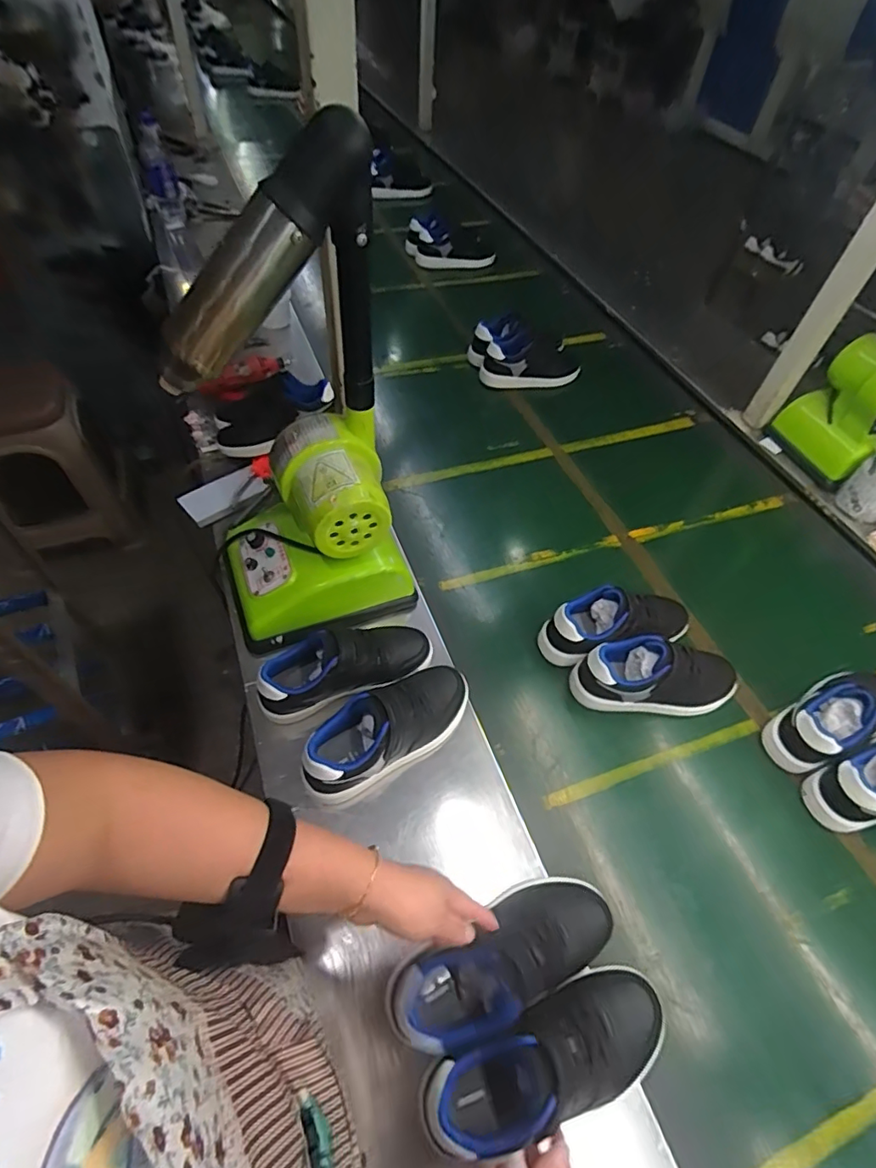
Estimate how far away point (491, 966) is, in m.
0.454
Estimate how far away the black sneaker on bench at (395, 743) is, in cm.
62.3
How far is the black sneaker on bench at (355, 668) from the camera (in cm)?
66.1
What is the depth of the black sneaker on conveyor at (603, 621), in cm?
76.2
